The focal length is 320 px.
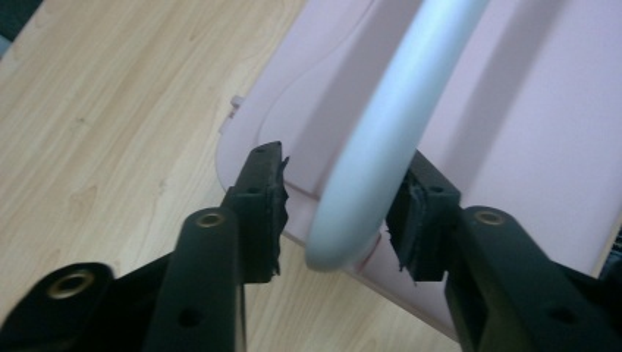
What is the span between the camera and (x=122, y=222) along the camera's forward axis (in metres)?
0.294

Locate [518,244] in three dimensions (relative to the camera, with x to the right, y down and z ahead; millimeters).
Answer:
(44, 14, 66)

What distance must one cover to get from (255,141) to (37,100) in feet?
1.018

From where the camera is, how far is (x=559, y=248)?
14.4 cm

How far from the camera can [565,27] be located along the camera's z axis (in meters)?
0.172

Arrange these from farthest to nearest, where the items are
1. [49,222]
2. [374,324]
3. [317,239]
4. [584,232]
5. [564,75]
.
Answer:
[49,222]
[374,324]
[564,75]
[584,232]
[317,239]

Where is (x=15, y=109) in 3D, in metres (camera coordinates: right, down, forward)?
(-0.308, -0.069, 0.330)

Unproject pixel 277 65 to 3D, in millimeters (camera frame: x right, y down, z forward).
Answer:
(-17, -61, 175)

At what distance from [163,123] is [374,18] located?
22.6 centimetres

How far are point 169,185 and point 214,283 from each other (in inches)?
10.41

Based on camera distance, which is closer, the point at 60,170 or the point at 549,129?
the point at 549,129

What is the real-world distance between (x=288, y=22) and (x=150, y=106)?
0.161m

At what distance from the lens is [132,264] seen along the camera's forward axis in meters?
0.285

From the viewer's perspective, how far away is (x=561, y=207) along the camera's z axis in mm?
150

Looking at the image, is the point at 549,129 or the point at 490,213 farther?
the point at 549,129

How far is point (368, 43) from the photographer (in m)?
0.174

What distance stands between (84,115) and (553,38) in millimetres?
392

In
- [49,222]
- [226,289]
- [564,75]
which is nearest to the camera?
[226,289]

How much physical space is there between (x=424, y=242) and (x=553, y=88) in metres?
0.144

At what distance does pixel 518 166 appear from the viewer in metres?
0.161

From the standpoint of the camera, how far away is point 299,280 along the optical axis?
0.269m

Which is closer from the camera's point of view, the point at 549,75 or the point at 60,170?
the point at 549,75

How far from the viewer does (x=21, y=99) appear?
1.088ft
